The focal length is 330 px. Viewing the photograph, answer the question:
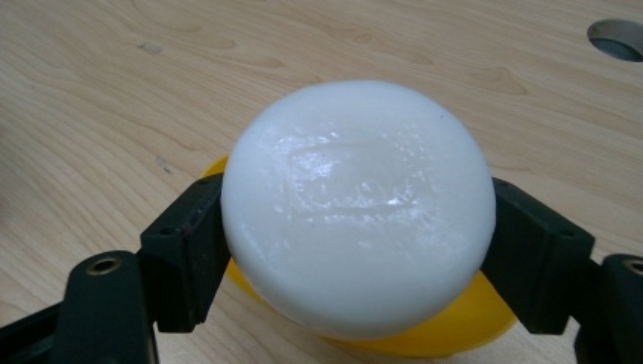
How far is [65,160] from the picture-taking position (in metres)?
0.219

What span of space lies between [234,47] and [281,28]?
0.043 meters

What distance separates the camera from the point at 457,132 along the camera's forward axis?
0.262ft

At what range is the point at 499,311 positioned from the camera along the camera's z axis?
97 millimetres

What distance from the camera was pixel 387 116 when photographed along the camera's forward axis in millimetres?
80

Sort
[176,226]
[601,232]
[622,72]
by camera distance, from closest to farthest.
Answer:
1. [176,226]
2. [601,232]
3. [622,72]

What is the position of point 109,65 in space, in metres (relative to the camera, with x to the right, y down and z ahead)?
(-0.172, -0.094, 0.267)

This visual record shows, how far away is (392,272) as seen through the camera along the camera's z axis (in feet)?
0.217

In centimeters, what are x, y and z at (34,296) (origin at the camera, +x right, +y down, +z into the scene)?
(-15.2, 6.1, 17.4)

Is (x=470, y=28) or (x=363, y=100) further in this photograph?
(x=470, y=28)

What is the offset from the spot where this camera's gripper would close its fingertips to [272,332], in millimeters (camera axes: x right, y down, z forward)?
(-32, 66, 44)

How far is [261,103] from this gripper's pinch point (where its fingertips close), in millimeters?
145

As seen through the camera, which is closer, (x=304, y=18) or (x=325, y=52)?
(x=325, y=52)

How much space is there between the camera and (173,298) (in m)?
0.068

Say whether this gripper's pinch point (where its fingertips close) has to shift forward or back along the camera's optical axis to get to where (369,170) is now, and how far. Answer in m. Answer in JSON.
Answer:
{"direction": "back", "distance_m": 0.039}

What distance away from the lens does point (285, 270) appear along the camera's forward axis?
0.223 feet

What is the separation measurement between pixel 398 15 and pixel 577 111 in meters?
0.151

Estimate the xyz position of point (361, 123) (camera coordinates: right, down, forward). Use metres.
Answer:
(0.010, -0.014, 0.079)

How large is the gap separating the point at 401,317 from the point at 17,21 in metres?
0.420

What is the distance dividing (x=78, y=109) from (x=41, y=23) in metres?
0.134

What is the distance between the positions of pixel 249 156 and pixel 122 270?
0.035m

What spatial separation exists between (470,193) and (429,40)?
0.727 feet

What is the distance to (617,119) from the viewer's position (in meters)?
0.208

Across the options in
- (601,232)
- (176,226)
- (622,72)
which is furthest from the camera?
(622,72)

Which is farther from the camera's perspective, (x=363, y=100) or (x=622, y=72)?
(x=622, y=72)

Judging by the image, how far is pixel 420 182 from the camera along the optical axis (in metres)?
0.073

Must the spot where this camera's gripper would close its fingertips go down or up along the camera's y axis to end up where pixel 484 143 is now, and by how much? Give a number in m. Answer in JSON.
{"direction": "up", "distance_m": 0.030}
